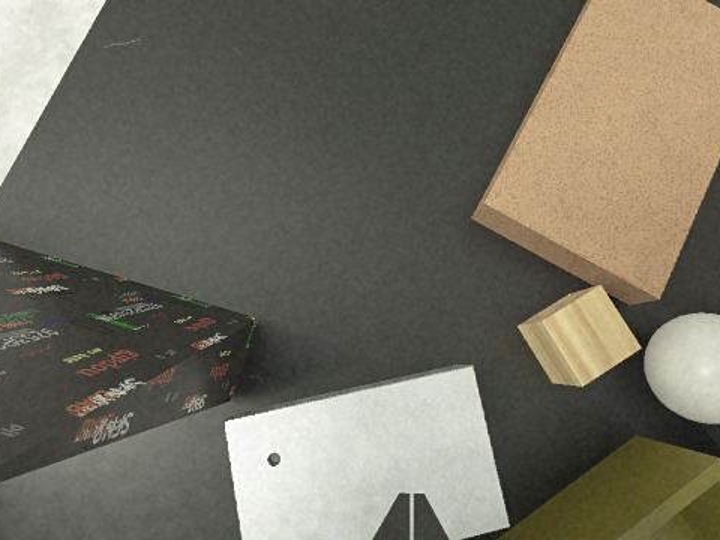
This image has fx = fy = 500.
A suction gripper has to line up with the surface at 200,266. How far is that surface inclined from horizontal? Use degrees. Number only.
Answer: 0
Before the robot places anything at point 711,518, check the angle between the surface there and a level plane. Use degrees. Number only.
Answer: 90
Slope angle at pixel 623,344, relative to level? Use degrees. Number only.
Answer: 0
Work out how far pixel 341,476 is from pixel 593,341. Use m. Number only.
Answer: 0.110
